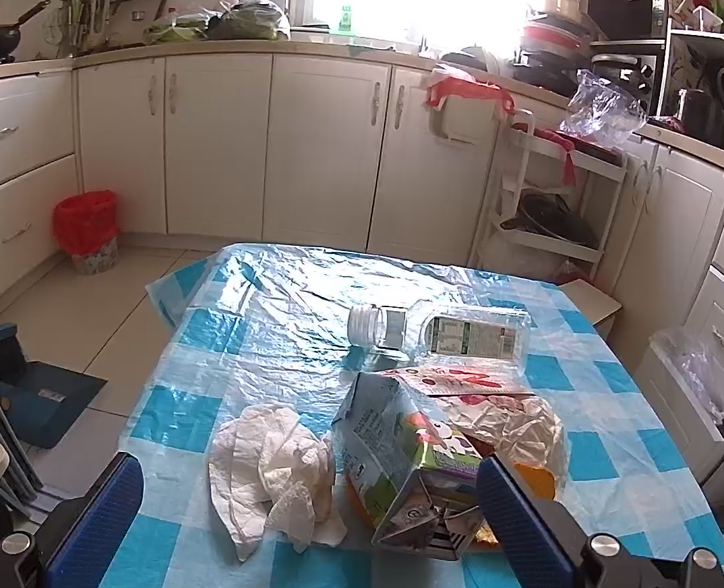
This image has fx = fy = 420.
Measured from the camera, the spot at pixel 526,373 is 39.7 cm away.
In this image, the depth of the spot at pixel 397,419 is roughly 19.8 cm.
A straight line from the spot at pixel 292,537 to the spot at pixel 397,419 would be 8.8 cm long.
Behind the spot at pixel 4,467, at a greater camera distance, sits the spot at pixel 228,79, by 90.9 cm.
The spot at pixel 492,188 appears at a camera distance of 132.9 cm.
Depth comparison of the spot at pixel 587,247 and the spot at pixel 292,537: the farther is the spot at pixel 587,247.
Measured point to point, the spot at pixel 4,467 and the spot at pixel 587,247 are 145.5 cm apart.
